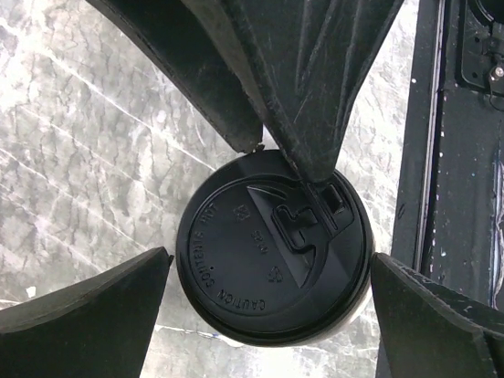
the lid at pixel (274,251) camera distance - 0.147 meters
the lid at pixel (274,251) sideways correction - right: 0.003 meters
